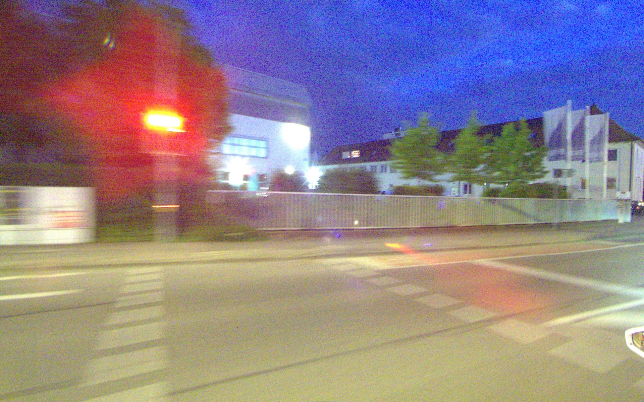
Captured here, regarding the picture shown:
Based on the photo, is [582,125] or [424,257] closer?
[424,257]

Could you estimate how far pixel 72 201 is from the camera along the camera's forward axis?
8.77 m

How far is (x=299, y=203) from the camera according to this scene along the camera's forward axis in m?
13.2

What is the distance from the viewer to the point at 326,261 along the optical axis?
8.22 m

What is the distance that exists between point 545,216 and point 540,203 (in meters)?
0.88

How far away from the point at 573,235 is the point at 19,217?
1933 cm

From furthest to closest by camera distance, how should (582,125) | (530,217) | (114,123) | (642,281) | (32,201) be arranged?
(582,125)
(530,217)
(114,123)
(32,201)
(642,281)

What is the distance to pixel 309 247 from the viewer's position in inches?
374

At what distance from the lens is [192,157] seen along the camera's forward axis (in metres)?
13.3

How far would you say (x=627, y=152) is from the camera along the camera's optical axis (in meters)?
34.7

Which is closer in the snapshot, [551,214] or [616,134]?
[551,214]

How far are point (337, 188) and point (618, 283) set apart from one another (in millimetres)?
7881

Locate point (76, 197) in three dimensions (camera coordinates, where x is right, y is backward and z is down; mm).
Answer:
(-6610, -8793, -161)

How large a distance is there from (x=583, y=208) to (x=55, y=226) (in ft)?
79.7

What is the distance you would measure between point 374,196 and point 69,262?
35.7 feet

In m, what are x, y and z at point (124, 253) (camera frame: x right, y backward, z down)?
(-4.78, -7.91, 1.14)

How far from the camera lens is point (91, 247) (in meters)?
8.34

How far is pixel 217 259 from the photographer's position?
7.69 meters

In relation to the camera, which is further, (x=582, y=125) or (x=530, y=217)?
(x=582, y=125)

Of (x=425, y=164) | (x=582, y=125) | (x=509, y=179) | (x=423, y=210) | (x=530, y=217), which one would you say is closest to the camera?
(x=423, y=210)

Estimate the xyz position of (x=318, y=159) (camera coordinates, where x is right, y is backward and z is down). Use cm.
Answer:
(-129, -7338, -926)

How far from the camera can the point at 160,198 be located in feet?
32.2

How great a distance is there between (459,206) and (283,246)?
946 cm
